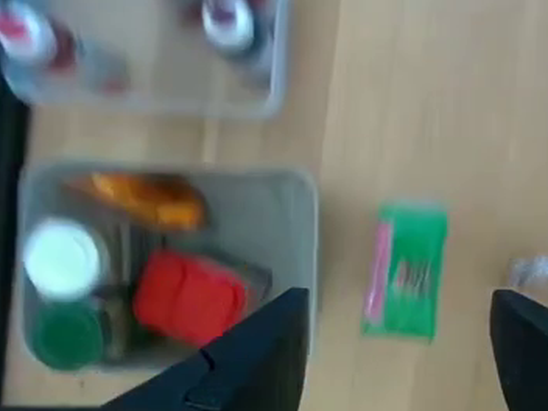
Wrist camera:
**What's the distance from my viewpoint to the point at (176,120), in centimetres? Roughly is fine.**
42 cm.

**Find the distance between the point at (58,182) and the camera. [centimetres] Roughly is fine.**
36 cm.

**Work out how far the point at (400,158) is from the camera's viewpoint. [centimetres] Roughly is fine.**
38 cm.

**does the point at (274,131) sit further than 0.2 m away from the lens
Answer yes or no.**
Yes.

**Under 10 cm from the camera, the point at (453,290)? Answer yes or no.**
No.

